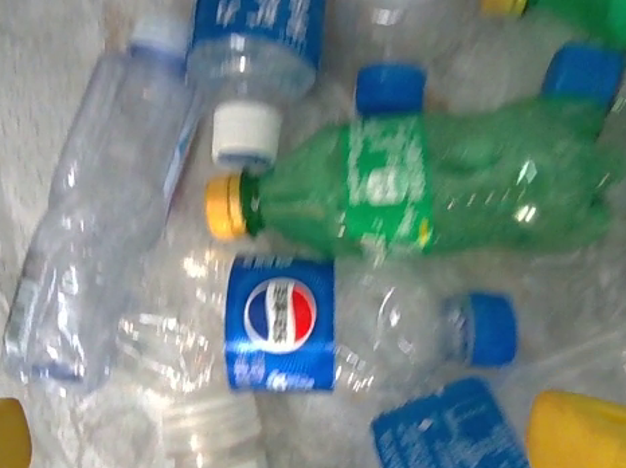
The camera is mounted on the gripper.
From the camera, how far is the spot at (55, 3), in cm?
Roughly 30.8cm.

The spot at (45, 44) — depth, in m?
0.303m.

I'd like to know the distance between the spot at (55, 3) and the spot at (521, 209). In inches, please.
Just about 11.5in.

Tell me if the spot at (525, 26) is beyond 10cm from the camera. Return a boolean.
true

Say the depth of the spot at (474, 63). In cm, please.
The camera is 26.1cm from the spot at (474, 63).

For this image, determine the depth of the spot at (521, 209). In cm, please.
Roughly 19.7cm.

